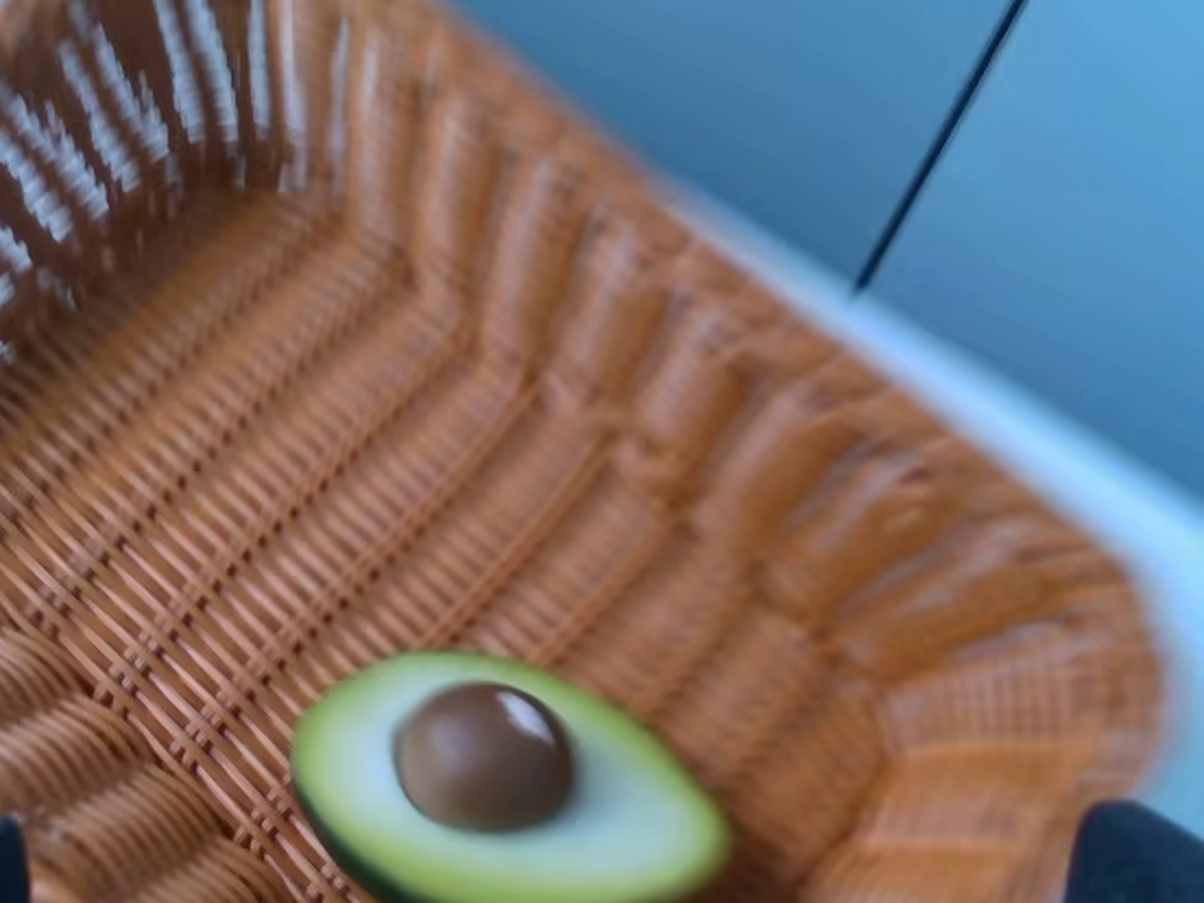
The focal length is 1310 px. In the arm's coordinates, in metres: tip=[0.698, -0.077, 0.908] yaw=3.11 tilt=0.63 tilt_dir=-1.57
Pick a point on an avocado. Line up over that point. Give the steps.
Avocado: pixel (485, 795)
Going straight down, the gripper lands at: (543, 838)
Offset right in the picture ≈ -0.011 m
Offset up in the picture ≈ 0.009 m
Picture right, in the arm's axes = (cos(yaw), sin(yaw)) = (cos(3.11), sin(3.11)) = (-1.000, 0.032)
Picture up, in the arm's axes = (-sin(yaw), cos(yaw)) = (-0.032, -1.000)
Move = offset right · picture right + offset up · picture up = -0.011 · (-1.000, 0.032) + 0.009 · (-0.032, -1.000) = (0.011, -0.009) m
New position = tip + move = (0.698, -0.077) + (0.011, -0.009) = (0.709, -0.086) m
Length of the move = √(0.011² + (-0.009)²) = 0.014 m
Lined up before the move (within 0.02 m)? 0.014 < 0.02, so yes
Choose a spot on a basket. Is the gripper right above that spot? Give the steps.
Basket: pixel (260, 354)
Going straight down, the gripper lands at: (543, 838)
Offset right in the picture ≈ -0.071 m
Offset up in the picture ≈ 0.124 m
Picture right, in the arm's axes = (cos(yaw), sin(yaw)) = (cos(3.11), sin(3.11)) = (-1.000, 0.032)
Picture up, in the arm's axes = (-sin(yaw), cos(yaw)) = (-0.032, -1.000)
Move = offset right · picture right + offset up · picture up = -0.071 · (-1.000, 0.032) + 0.124 · (-0.032, -1.000) = (0.067, -0.126) m
New position = tip + move = (0.698, -0.077) + (0.067, -0.126) = (0.765, -0.203) m
Length of the move = √(0.067² + (-0.126)²) = 0.143 m
Lined up (within 0.02 m)? 0.143 ≥ 0.02, so no
